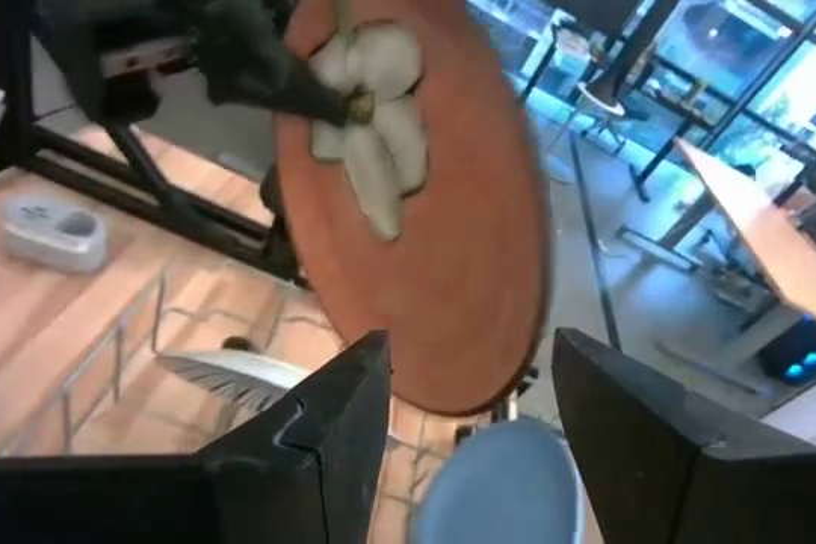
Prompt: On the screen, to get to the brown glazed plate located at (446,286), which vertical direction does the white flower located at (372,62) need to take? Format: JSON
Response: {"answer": "down"}

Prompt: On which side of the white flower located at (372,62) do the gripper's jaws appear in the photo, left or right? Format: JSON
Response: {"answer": "right"}

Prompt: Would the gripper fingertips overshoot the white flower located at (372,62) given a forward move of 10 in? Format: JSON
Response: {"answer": true}

